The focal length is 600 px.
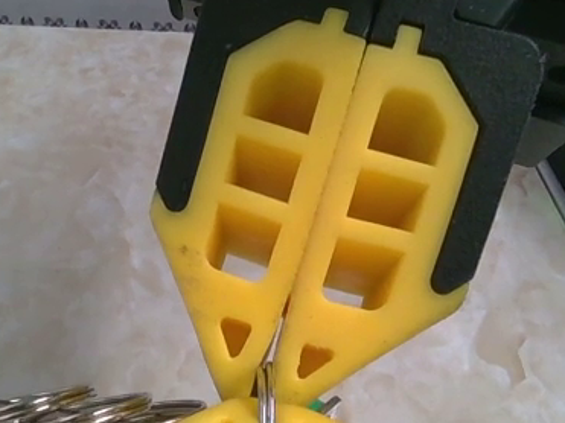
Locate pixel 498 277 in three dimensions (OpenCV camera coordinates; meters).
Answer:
(0.129, 0.040, 0.363)

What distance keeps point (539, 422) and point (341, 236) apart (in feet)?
0.828

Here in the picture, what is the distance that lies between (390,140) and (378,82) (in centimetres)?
1.3

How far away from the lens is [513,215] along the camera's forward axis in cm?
40.8

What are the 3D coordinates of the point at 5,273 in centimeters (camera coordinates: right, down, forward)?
(-15.9, 3.5, 33.7)

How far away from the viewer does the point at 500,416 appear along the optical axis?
0.295 m

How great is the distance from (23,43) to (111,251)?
0.289 metres

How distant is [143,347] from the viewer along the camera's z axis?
30.8cm

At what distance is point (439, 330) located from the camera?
1.084 ft

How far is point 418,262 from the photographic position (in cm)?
9.2

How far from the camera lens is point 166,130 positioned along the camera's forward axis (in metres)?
0.454

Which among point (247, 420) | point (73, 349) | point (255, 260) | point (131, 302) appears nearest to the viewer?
point (247, 420)

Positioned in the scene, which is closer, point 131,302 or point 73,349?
point 73,349

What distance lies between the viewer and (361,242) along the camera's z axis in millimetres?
93

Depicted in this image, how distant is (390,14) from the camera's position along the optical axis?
3.59 inches

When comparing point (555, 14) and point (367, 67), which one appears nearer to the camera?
point (367, 67)

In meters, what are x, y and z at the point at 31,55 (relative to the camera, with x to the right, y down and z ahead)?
(-0.224, -0.139, 0.524)

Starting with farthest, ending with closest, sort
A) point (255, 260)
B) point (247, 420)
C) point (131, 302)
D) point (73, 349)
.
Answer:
point (131, 302) → point (73, 349) → point (255, 260) → point (247, 420)

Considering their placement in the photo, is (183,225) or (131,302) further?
(131,302)

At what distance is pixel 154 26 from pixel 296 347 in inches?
24.34

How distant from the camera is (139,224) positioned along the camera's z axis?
37.5 centimetres
